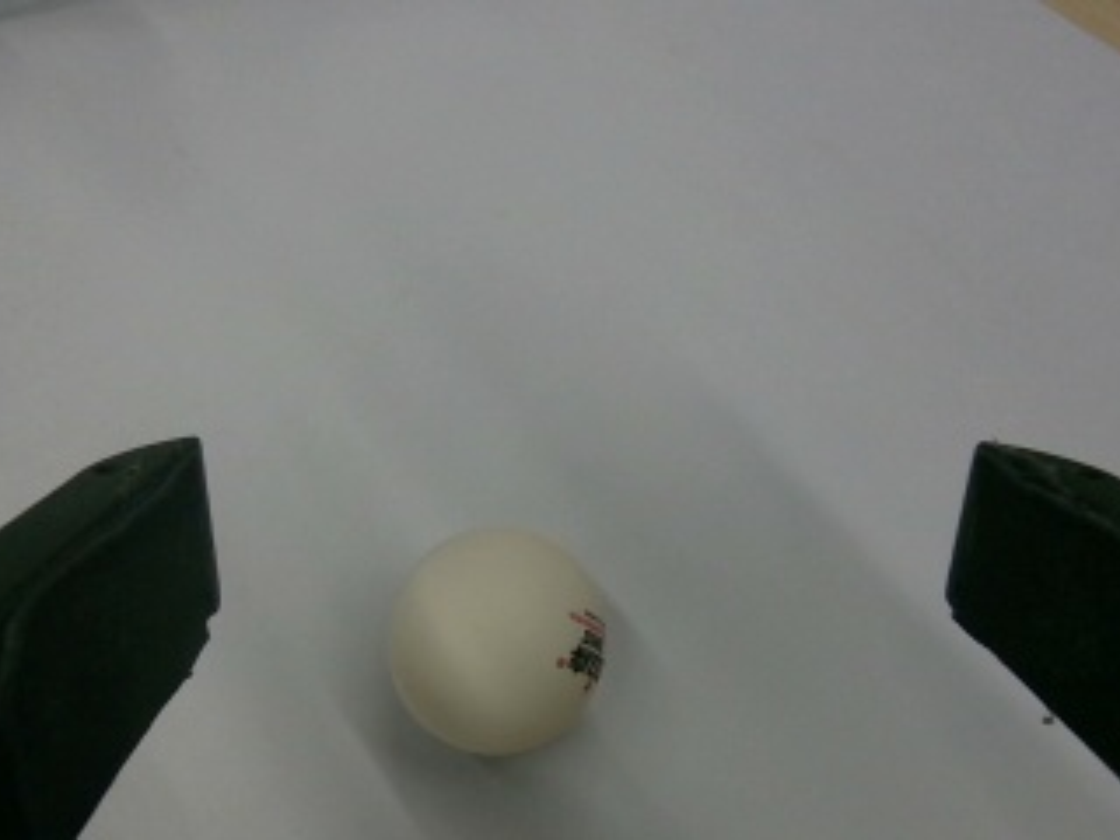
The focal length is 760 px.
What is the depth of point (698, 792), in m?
0.149
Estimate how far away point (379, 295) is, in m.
0.195
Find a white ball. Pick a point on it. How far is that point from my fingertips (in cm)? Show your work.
Where the fingertips would meet: pixel (577, 463), depth ≈ 11.2 cm
White ball: pixel (502, 638), depth ≈ 12.5 cm
Ahead = object depth - fingertip depth = 12.5 - 11.2 = 1.3 cm
Right of the fingertips ≈ -1.1 cm
Down from the fingertips ≈ 3.0 cm
Distance = √(ahead² + right² + down²) = √(1.3² + (-1.1)² + 3.0²) = 3.4 cm
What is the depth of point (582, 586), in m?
0.133
